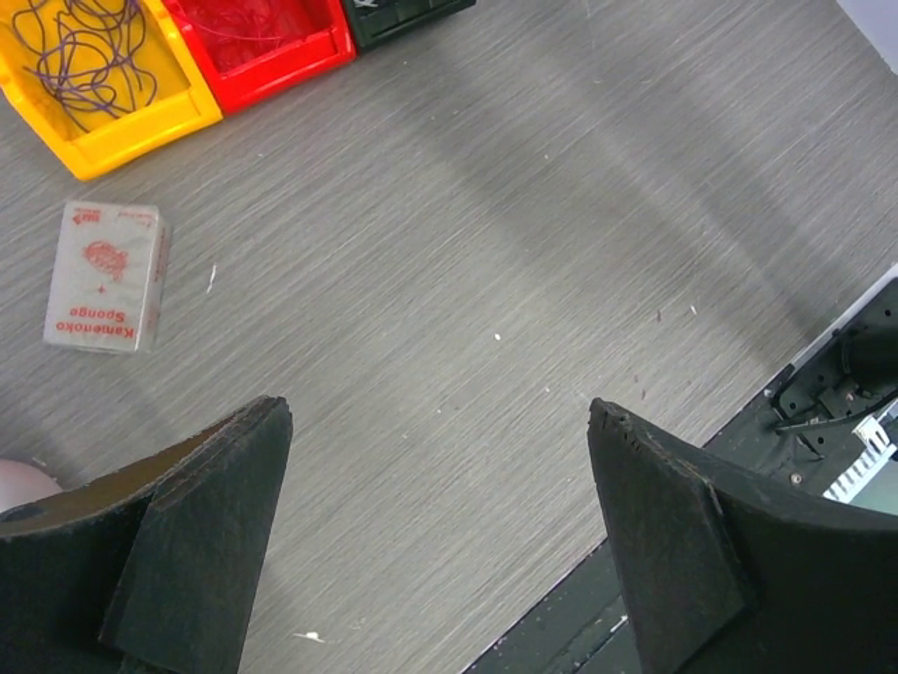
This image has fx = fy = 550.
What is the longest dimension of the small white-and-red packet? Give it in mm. Approx. 111 mm
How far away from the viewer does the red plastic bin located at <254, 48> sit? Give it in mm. Approx. 475 mm
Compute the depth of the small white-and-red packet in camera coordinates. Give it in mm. Approx. 413 mm
